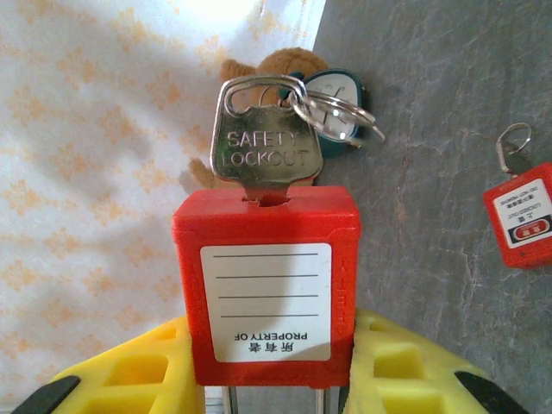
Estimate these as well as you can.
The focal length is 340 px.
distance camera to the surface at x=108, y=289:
0.622 meters.
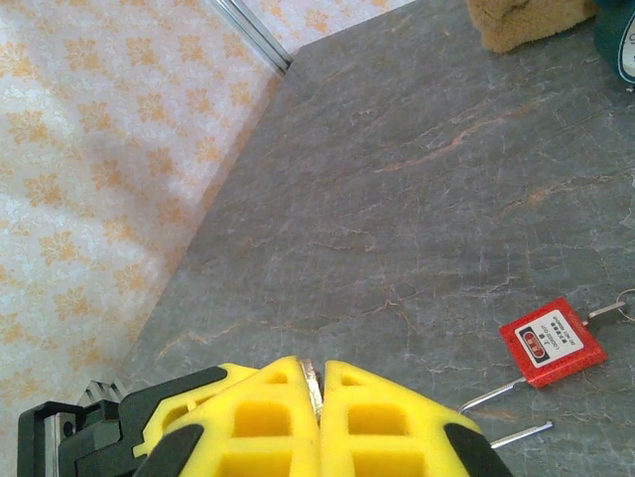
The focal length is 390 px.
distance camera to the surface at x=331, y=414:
0.066 meters.
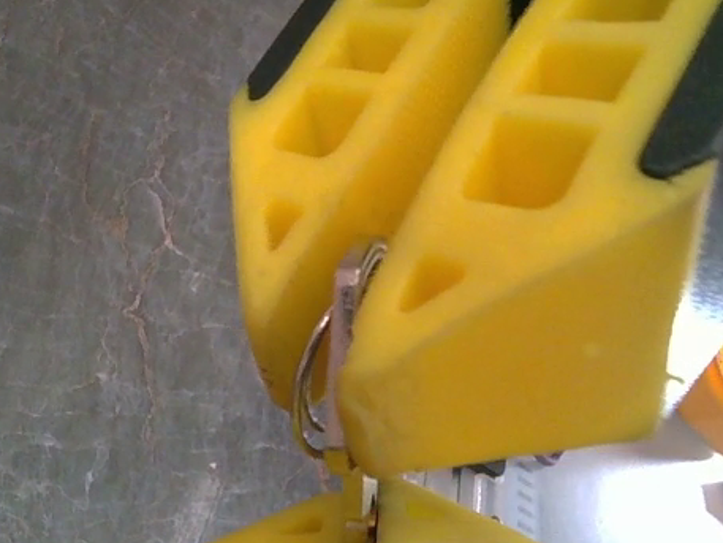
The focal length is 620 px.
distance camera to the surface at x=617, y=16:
0.071 meters.
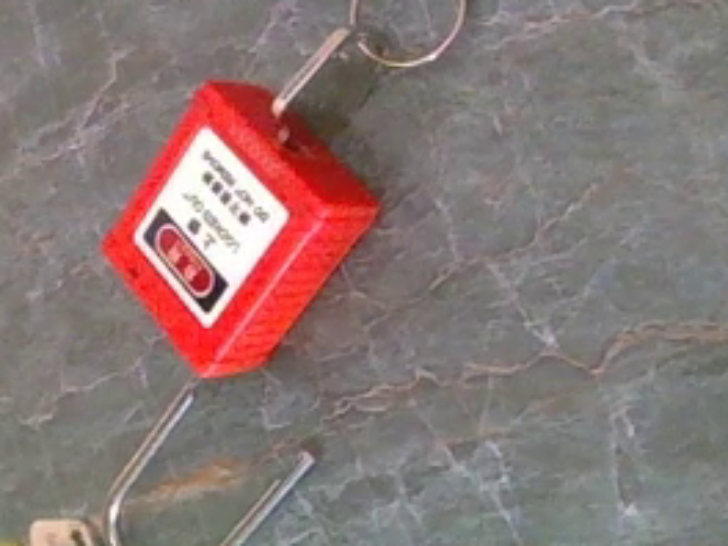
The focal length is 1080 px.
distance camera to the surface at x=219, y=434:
0.232 meters.
